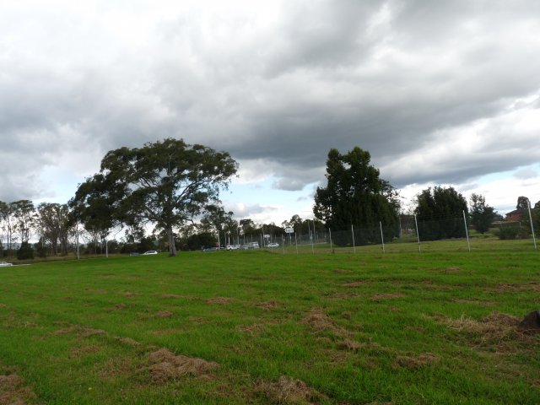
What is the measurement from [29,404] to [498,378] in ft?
17.6

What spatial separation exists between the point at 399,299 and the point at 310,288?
3.19 m

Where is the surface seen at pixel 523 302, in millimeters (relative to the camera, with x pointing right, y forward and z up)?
(5197, 8016, -2049)

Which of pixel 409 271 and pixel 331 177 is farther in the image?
pixel 331 177

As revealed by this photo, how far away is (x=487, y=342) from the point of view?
5.67m

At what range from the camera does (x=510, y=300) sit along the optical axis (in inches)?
325

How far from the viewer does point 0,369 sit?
19.3 feet

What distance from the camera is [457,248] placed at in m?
21.4

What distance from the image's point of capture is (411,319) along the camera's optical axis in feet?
23.3

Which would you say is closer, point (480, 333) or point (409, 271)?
point (480, 333)

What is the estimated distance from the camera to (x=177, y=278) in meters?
17.8

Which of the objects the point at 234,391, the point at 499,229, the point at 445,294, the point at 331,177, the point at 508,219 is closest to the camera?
the point at 234,391

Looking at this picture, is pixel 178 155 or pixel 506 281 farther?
pixel 178 155

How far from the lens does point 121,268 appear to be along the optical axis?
2636 cm

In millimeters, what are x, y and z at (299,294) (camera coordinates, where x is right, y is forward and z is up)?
(808, 10852, -2540)

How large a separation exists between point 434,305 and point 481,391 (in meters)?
4.21

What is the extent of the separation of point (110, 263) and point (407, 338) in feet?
112

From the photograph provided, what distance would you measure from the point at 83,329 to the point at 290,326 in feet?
14.4

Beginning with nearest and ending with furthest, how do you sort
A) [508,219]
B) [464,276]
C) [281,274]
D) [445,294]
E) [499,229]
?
[445,294] → [464,276] → [281,274] → [499,229] → [508,219]

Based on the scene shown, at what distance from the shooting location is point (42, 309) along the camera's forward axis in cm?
1108

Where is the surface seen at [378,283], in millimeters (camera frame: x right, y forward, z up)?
(3266, 11781, -2428)

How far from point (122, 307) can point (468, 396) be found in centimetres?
893

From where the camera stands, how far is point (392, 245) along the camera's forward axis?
29.8m
